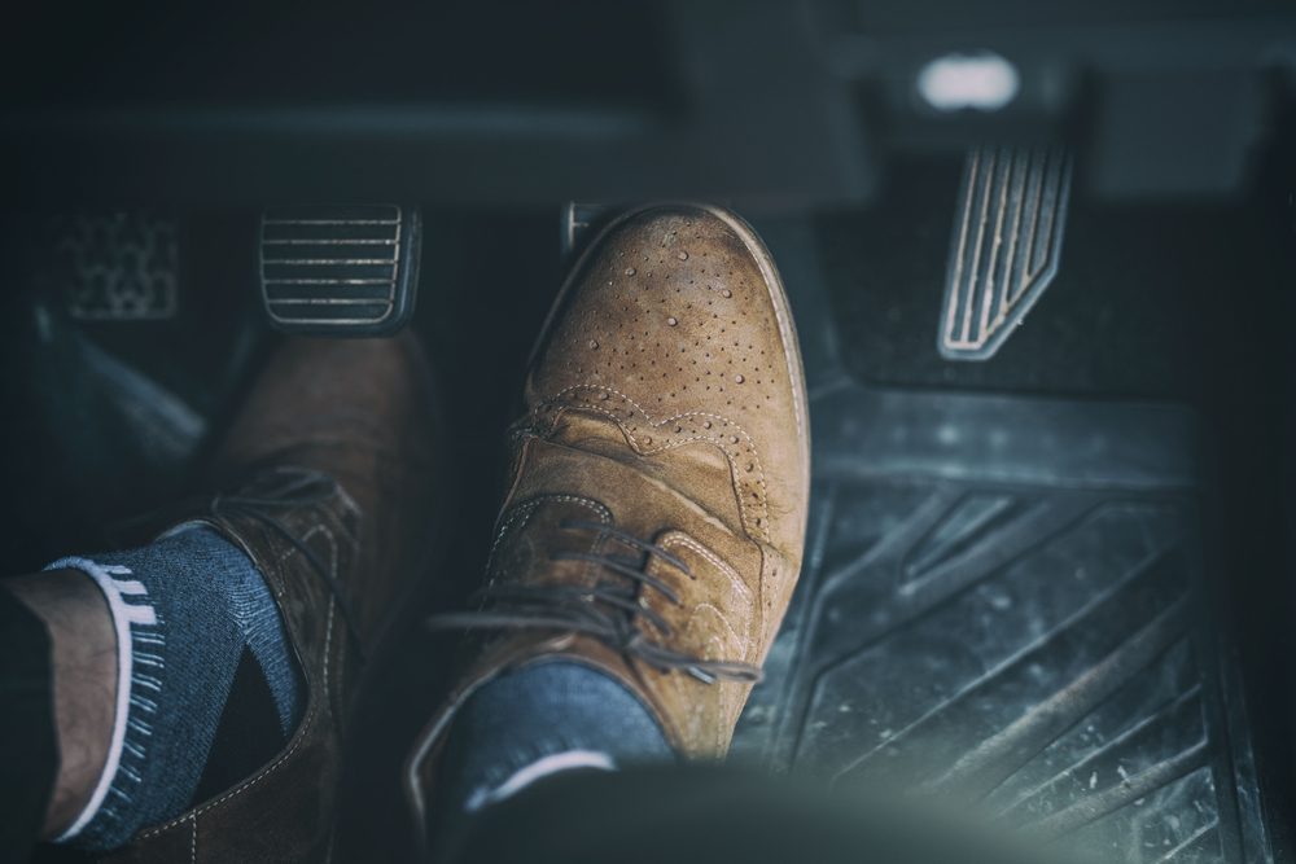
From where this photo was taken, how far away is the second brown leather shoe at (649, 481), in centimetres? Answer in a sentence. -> The second brown leather shoe at (649, 481) is at a depth of 55.7 centimetres.
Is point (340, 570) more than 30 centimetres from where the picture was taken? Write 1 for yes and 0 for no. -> 1
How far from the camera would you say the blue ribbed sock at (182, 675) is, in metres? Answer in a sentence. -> From the lens, the blue ribbed sock at (182, 675) is about 0.495 metres away.
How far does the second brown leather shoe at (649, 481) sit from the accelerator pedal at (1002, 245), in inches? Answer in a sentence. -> The direct distance between the accelerator pedal at (1002, 245) and the second brown leather shoe at (649, 481) works out to 7.0 inches.
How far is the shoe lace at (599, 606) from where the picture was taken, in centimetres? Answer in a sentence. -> The range from the camera to the shoe lace at (599, 606) is 52.1 centimetres.
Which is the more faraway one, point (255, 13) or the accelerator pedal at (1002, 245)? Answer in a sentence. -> Of point (255, 13) and the accelerator pedal at (1002, 245), the camera is farther from the accelerator pedal at (1002, 245).
